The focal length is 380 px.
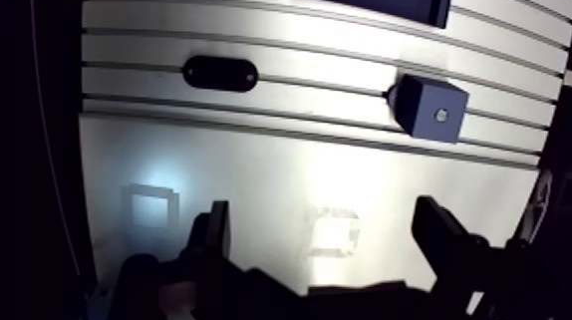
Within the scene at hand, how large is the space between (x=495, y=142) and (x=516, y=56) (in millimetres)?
150

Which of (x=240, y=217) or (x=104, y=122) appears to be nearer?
(x=104, y=122)

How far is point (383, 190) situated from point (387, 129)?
9.9 cm

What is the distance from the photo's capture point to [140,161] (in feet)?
1.808

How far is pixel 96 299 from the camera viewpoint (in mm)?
630

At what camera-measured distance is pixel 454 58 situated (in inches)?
20.65

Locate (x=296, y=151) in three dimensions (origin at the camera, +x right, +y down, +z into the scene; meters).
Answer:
(0.015, -0.013, 0.559)

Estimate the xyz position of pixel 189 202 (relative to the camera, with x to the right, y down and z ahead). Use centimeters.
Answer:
(-15.1, 6.8, 58.8)

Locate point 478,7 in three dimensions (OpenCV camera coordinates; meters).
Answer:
(0.296, -0.229, 0.493)

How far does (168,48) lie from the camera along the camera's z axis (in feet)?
1.634

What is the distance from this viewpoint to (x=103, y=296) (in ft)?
2.101

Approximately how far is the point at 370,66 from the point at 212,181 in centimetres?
28.8

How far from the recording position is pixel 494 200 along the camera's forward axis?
0.618 m

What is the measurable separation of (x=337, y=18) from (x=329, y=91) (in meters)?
0.105

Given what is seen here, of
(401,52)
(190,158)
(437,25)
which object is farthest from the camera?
(190,158)

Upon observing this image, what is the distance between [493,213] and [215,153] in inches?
19.96

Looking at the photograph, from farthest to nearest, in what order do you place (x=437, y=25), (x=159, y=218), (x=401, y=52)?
(x=159, y=218) → (x=401, y=52) → (x=437, y=25)

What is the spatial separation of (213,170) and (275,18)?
0.239 m

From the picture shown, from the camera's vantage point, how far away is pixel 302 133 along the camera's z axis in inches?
22.08

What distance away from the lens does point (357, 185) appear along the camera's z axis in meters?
0.589

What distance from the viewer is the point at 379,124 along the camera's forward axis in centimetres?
56.1

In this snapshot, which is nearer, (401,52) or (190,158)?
(401,52)

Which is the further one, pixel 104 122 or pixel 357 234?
pixel 357 234
